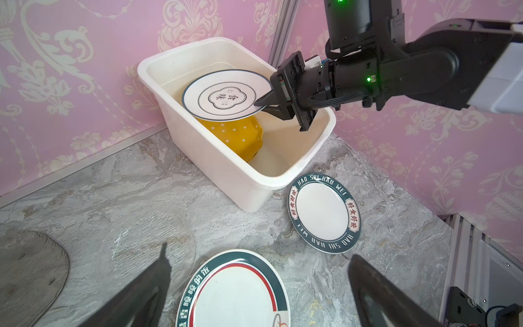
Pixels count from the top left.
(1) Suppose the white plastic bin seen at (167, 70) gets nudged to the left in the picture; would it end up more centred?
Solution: No
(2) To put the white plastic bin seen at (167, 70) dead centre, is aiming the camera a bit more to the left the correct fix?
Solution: Yes
